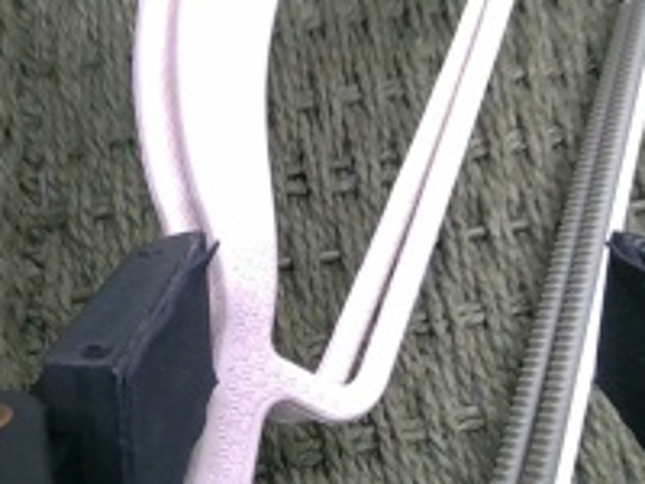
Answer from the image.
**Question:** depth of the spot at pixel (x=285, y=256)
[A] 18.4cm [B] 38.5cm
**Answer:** A

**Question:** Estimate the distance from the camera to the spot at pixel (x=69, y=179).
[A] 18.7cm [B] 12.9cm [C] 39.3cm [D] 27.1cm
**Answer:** A

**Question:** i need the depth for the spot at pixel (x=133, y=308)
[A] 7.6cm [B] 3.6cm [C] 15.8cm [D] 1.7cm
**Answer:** A

